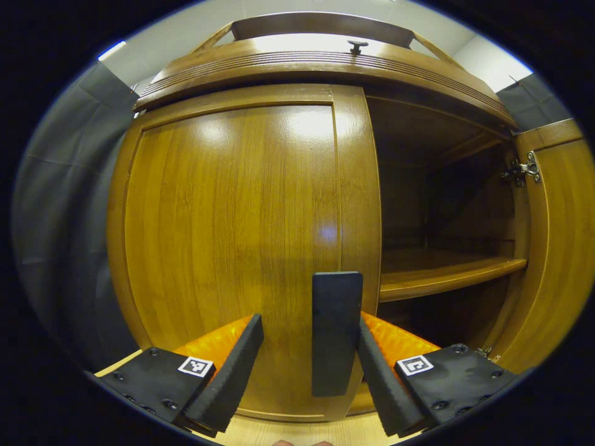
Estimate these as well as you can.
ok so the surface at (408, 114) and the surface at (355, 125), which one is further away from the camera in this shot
the surface at (408, 114)
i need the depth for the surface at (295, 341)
0.15 metres
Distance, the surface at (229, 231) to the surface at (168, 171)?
0.09 metres
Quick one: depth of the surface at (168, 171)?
0.15 metres
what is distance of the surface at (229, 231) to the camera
0.15 metres
